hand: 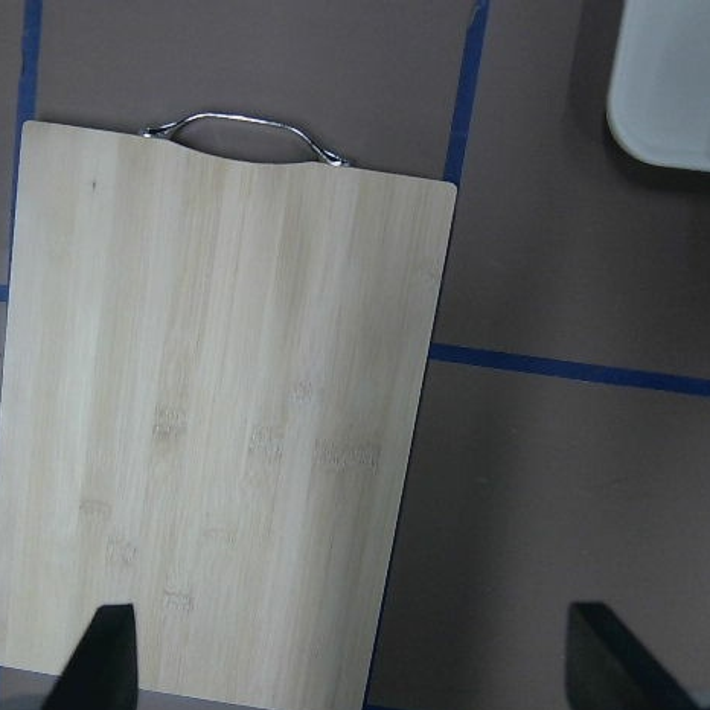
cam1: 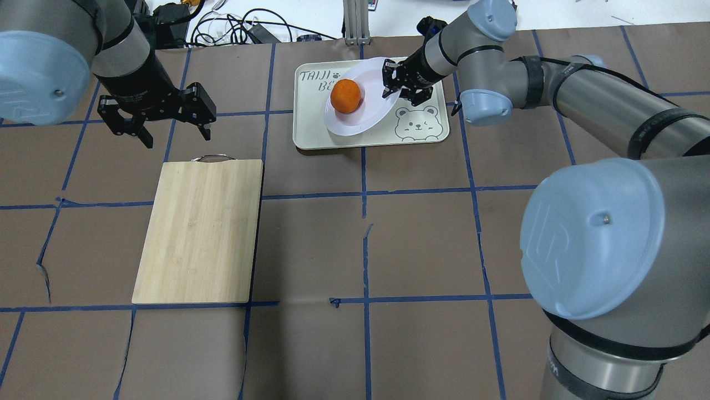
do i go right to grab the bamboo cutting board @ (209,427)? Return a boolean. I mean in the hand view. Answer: False
